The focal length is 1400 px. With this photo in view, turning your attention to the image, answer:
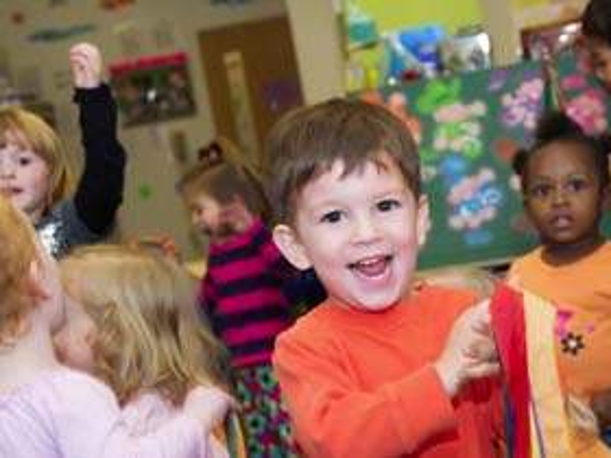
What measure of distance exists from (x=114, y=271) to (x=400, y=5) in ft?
9.88

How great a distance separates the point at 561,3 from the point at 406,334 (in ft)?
11.7

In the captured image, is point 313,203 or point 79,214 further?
point 79,214

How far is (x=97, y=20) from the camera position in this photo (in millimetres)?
9283

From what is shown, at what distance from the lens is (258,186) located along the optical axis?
11.7 feet

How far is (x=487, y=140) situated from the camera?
4.96 metres

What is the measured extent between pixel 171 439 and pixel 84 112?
94 centimetres

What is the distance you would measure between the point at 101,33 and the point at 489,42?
15.3 ft

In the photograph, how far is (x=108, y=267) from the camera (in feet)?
8.07

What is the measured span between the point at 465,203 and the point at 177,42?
179 inches

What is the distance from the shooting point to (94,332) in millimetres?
2428

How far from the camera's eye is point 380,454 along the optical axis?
5.26ft

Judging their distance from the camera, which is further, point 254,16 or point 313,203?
point 254,16

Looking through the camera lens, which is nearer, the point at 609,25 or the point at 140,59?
the point at 609,25

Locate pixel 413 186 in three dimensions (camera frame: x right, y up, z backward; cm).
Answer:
(14, 5, -176)

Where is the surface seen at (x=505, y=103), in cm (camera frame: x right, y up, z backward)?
(71, 44, -493)

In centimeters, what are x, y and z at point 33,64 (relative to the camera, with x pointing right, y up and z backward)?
(-177, 107, -931)

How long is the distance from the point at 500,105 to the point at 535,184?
2.11 metres

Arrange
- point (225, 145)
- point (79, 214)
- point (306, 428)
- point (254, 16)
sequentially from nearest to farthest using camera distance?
point (306, 428) → point (79, 214) → point (225, 145) → point (254, 16)

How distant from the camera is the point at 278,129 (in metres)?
1.79

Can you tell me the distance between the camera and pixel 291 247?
5.83ft

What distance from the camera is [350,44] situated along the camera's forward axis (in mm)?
5303

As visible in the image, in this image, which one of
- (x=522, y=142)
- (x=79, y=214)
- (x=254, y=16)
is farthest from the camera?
(x=254, y=16)
